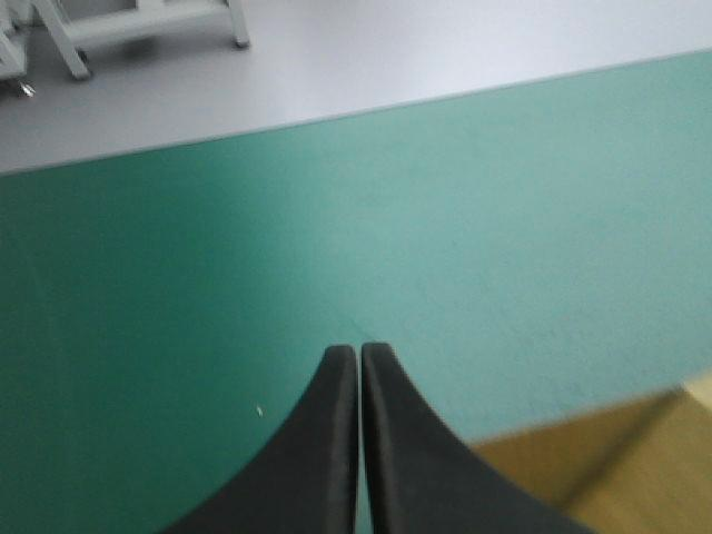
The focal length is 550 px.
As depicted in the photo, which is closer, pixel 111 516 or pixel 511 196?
pixel 111 516

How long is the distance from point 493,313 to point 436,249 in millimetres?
70

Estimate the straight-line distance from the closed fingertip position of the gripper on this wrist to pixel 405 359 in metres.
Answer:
0.281

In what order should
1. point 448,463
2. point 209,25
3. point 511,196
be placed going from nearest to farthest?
point 448,463 < point 511,196 < point 209,25

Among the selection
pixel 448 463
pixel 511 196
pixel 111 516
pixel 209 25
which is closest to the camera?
pixel 448 463

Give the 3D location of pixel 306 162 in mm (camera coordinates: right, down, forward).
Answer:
(-42, -72, 515)

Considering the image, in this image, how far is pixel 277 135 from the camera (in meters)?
0.539

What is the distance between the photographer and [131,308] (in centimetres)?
43.2

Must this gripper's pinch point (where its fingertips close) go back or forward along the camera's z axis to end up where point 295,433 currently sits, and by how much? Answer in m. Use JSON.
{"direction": "back", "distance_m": 0.038}

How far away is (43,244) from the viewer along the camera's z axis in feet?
1.564

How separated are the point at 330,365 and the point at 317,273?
33.8 cm

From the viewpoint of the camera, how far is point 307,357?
0.399 m

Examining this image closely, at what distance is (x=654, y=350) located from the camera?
386mm

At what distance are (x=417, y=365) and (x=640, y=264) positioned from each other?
192 millimetres

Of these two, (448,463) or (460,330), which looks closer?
(448,463)

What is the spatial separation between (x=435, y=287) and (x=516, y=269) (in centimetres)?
6.6

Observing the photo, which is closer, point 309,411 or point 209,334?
point 309,411

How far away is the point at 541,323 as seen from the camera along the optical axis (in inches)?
15.87

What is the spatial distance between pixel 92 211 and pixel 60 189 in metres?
0.049

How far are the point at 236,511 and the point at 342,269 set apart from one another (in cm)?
37.9

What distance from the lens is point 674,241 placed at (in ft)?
1.434

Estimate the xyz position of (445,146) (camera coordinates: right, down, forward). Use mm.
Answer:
(88, -88, 517)

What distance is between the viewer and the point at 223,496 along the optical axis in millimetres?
66

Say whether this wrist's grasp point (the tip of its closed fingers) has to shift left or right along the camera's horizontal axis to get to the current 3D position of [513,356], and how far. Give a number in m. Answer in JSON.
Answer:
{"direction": "right", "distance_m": 0.112}

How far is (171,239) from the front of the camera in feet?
1.548

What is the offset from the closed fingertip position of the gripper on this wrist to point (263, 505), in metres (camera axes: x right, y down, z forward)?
(-0.012, -0.001, -0.056)

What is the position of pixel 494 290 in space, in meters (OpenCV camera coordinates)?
(0.109, 0.039, 0.421)
